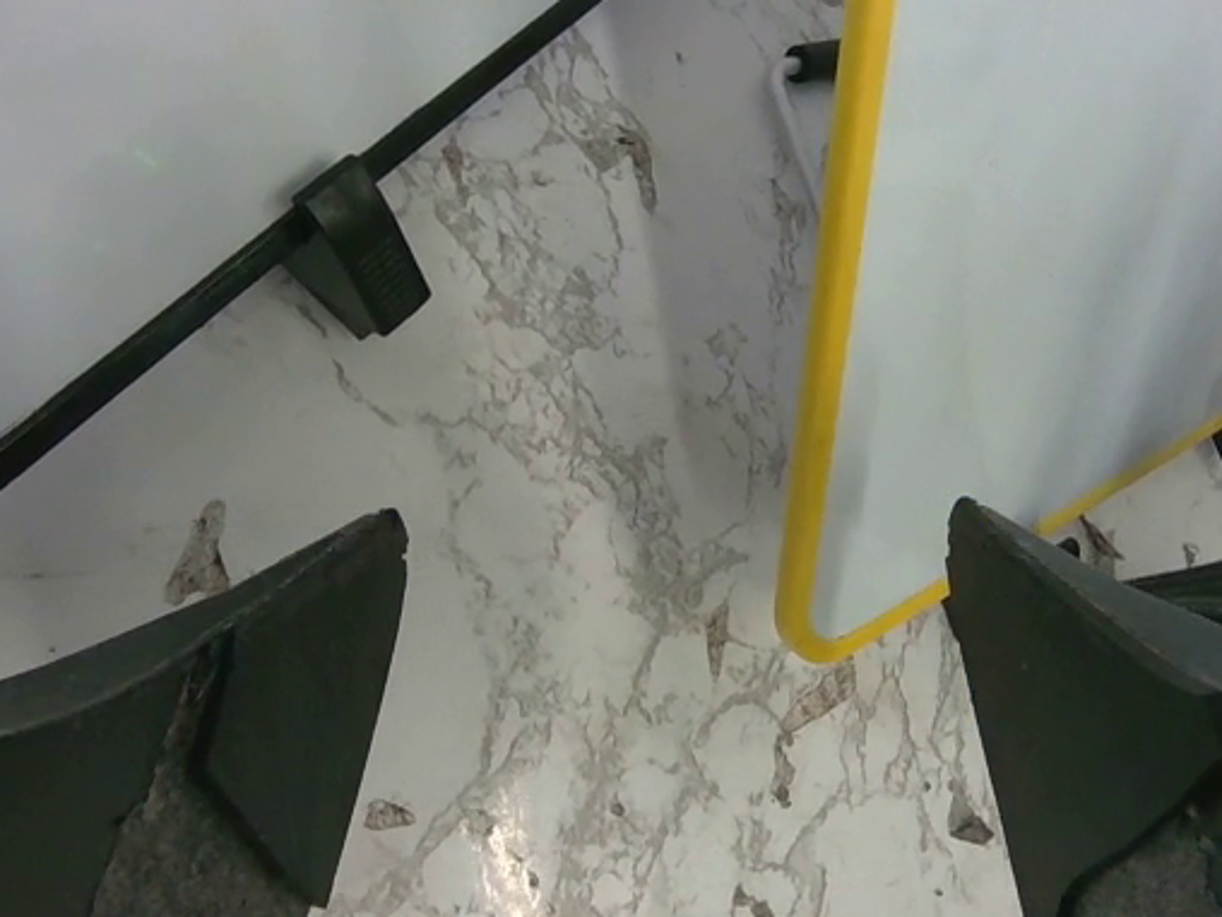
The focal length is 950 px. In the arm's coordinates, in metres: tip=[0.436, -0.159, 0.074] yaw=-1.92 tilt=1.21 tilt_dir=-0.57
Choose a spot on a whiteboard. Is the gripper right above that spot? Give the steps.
Whiteboard: pixel (155, 27)
Going straight down, the gripper lands at: (534, 569)
Gap right in the picture: about -0.081 m
Gap up in the picture: about 0.071 m
Picture right, in the arm's axes = (cos(yaw), sin(yaw)) = (cos(-1.92), sin(-1.92)) = (-0.342, -0.940)
Picture up, in the arm's axes = (-sin(yaw), cos(yaw)) = (0.940, -0.342)
Move = gap right * picture right + gap up * picture up = -0.081 * (-0.342, -0.940) + 0.071 * (0.940, -0.342) = (0.094, 0.052) m
Goal = tip + move = (0.436, -0.159) + (0.094, 0.052) = (0.530, -0.107) m
Distance to move = sqrt(0.094^2 + 0.052^2) = 0.107 m
Lined up (within 0.02 m)? 0.107 >= 0.02, so no
